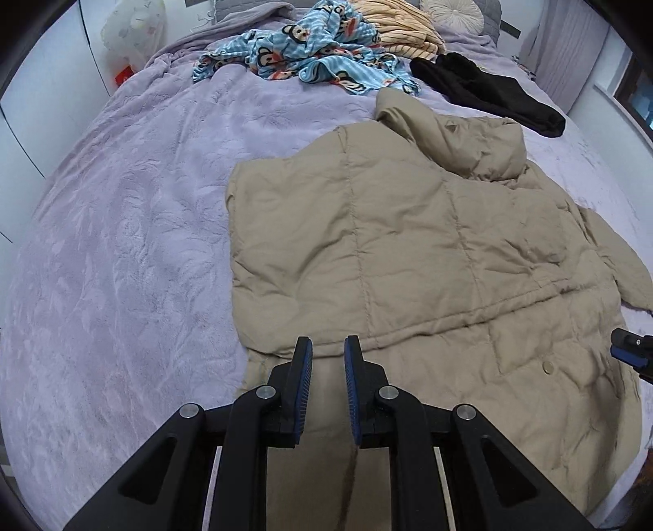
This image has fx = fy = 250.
Q1. Looking at this photo, what's the depth of the spot at (350,462)? Round it.
A1. 12 cm

Q2. Estimate the camera's range to the spot at (342,119). Round it.
A2. 30 cm

Q3. So how far away from us is the spot at (443,164) in this picture? Round it.
A3. 25 cm

Q4. How far does the spot at (417,272) lie from the point of view of this shot? Round it.
A4. 18 cm

Q5. Of the two, the spot at (129,178) and the spot at (385,286), which is closest to the camera?
A5. the spot at (385,286)

Q6. What's the depth to the spot at (403,121)? Round it.
A6. 24 cm

Q7. Between the spot at (443,164) and the spot at (129,178), what's the distance? Round it.
A7. 39 cm

